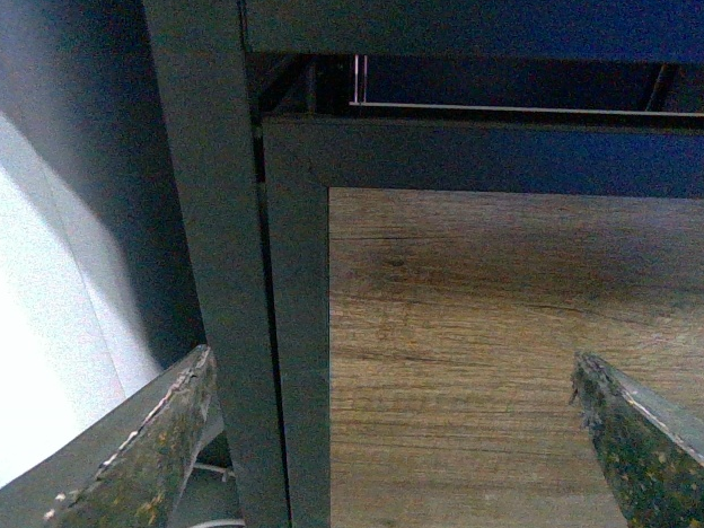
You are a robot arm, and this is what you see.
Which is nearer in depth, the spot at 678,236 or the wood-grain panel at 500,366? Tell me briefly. The spot at 678,236 is closer to the camera.
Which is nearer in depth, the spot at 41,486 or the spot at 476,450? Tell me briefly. The spot at 41,486 is closer to the camera.
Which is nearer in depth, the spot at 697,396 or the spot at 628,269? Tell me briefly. The spot at 628,269 is closer to the camera.
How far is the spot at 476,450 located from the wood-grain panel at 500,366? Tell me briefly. That's roughly 7.8 cm.
